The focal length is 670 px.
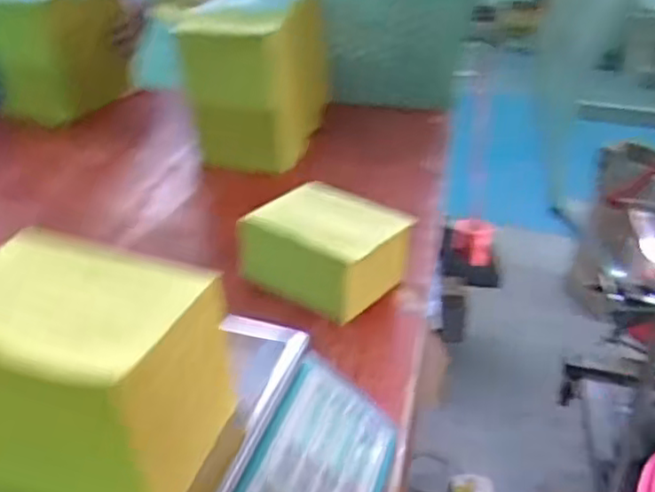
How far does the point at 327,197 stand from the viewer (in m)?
0.814

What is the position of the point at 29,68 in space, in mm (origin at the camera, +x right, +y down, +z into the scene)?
(-530, -315, 1188)

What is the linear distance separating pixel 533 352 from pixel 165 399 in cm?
187.7

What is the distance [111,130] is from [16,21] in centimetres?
23.5

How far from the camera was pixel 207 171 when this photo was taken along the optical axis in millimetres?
1018

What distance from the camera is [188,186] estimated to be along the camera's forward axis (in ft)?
3.318

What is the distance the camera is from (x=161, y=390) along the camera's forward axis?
402mm

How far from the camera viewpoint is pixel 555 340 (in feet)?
7.016

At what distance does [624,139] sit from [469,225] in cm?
66.0

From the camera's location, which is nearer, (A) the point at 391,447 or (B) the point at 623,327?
(A) the point at 391,447

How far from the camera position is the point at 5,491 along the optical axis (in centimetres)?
41.2

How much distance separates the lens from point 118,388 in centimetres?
36.4

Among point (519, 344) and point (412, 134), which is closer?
point (412, 134)

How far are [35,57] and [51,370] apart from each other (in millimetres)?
957

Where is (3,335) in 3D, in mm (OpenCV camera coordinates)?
(-186, 51, 382)

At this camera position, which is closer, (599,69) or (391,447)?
(391,447)

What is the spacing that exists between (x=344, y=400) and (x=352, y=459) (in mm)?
55

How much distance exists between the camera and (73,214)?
1017 millimetres

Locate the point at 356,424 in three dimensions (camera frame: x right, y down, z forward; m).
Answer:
(0.024, 0.149, 0.555)

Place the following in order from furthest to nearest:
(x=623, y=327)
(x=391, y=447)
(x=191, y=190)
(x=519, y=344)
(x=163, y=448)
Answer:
1. (x=519, y=344)
2. (x=623, y=327)
3. (x=191, y=190)
4. (x=391, y=447)
5. (x=163, y=448)

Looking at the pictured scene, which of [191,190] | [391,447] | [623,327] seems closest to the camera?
[391,447]

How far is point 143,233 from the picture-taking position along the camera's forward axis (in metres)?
0.978

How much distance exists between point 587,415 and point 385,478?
1385 mm
